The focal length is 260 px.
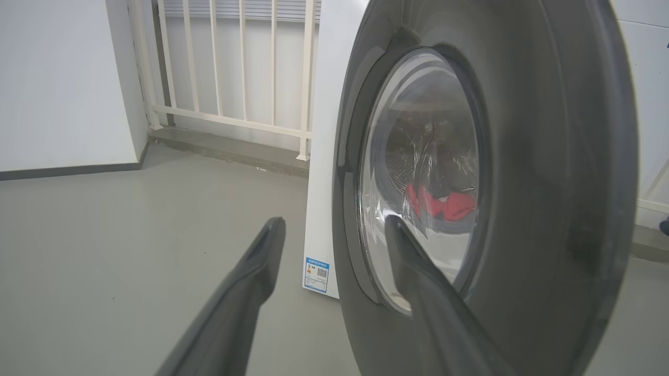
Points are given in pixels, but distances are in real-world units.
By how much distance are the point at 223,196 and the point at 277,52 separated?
0.810m

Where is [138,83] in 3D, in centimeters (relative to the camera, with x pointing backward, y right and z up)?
(-153.2, -120.4, 73.2)

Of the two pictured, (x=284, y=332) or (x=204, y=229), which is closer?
(x=284, y=332)

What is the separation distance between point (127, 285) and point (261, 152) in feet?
3.335

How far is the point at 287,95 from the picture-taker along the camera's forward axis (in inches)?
56.44

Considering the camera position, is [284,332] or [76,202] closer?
[284,332]

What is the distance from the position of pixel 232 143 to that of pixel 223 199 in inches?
22.77

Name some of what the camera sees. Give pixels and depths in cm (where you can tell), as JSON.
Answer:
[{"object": "door", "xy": [549, 183]}, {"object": "white wall", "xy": [58, 84], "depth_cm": 111.7}, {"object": "white railing", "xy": [243, 68], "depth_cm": 140.6}]

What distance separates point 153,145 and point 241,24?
3.543 feet

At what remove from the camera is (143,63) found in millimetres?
1513

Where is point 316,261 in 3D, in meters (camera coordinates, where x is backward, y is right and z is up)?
(-0.683, -0.046, -0.160)

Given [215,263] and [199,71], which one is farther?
[199,71]

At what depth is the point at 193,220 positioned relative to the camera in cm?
104.4

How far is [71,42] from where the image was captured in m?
1.074

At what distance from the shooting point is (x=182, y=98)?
163.2 centimetres

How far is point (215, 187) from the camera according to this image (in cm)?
131.8

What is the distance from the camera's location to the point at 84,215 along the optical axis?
100.5 cm

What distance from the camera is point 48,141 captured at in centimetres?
119.2
